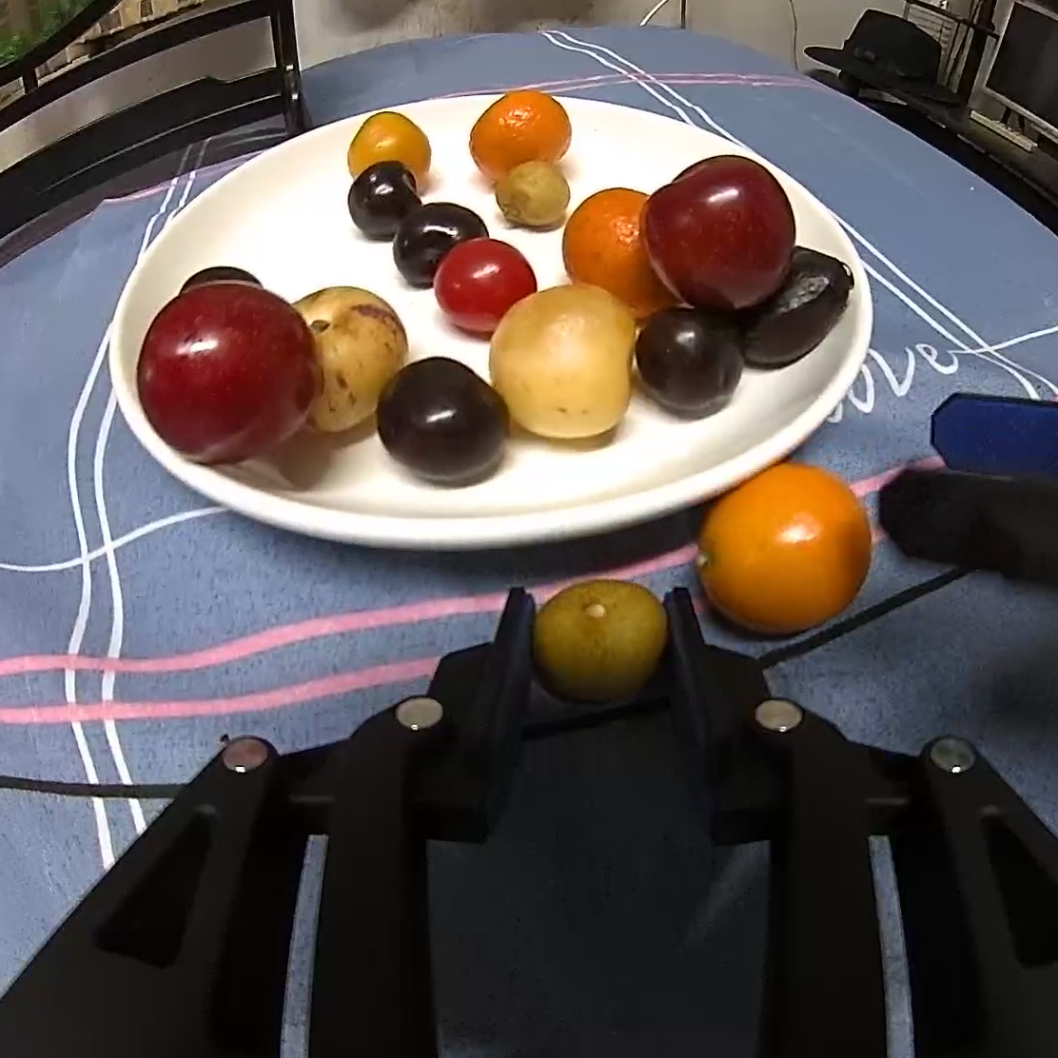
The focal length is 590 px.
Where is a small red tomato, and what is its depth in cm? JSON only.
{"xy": [481, 279], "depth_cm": 15.9}
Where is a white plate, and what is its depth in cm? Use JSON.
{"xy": [275, 218], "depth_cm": 20.5}
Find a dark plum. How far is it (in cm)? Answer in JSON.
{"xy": [444, 424], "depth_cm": 12.5}
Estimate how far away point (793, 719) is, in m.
0.076
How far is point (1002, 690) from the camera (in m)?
0.116
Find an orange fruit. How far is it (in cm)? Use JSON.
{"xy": [783, 558], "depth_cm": 11.1}
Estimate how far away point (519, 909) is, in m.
0.087
